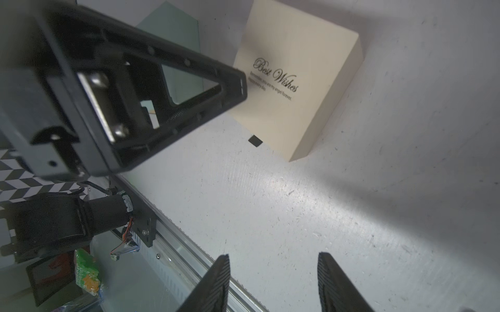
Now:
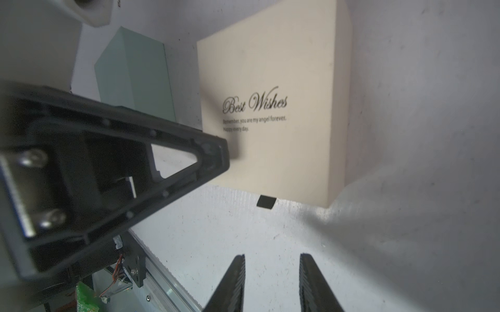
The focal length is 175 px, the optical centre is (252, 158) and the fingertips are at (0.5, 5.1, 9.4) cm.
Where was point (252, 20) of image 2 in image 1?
[298, 14]
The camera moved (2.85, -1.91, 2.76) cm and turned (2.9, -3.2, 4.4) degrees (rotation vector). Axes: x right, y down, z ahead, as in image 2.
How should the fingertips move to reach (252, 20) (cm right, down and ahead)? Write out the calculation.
Match in image 1: (298, 14)
Lens distortion: small
With the camera's turn undone = (298, 14) rotated by (-2.9, 3.2, -4.4) degrees = (296, 23)
Parallax in x = 296 - 252 = 44 px
Pixels from centre = 296 - 252 = 44 px
Depth = (focal length * move right - pixels from centre * move ahead) / parallax = (175 * 2.85 - 44 * 2.76) / 44 = (498.75 - 121.44) / 44 = 377.31 / 44 = 8.6 cm
Right of the camera ≈ 0.0 cm
Down from the camera ≈ -6.4 cm
Offset = (right, down, depth) - fingertips = (0.0, -6.4, 8.6) - (0.5, 5.1, 9.4) = (-0.5, -11.5, -0.8) cm
Is that point where the fingertips would close? no
